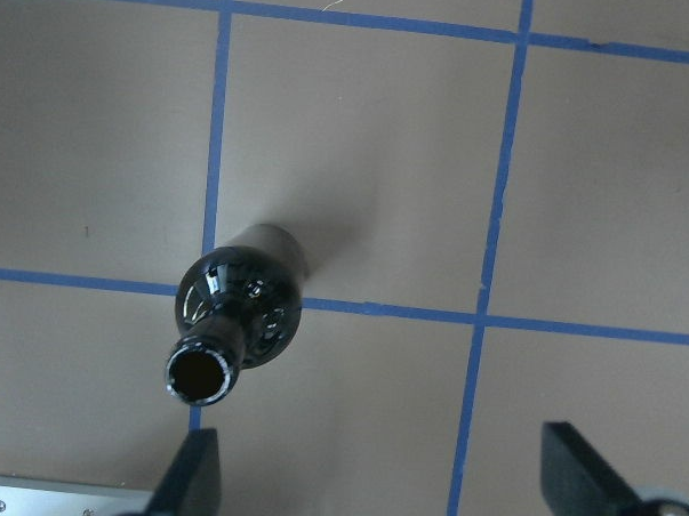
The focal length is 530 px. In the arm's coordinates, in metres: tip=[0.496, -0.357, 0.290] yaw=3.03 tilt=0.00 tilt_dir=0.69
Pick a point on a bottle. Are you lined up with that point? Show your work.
Bottle: pixel (239, 293)
Spot straight below the gripper: (352, 277)
Error right in the image ≈ -0.065 m
Error up in the image ≈ 0.021 m, after correcting for the viewing angle (in raw pixels, the point is below the landing spot)
Image right, in the arm's axes = (cos(yaw), sin(yaw)) = (cos(3.03), sin(3.03)) = (-0.994, 0.111)
Image up, in the arm's axes = (-sin(yaw), cos(yaw)) = (-0.111, -0.994)
Move = error right × image right + error up × image up = -0.065 × (-0.994, 0.111) + 0.021 × (-0.111, -0.994) = (0.062, -0.028) m
Target = tip + move = (0.496, -0.357) + (0.062, -0.028) = (0.558, -0.385) m
Distance to move = √(0.062² + (-0.028)²) = 0.068 m
Lined up (within 0.02 m)? 0.068 ≥ 0.02, so no
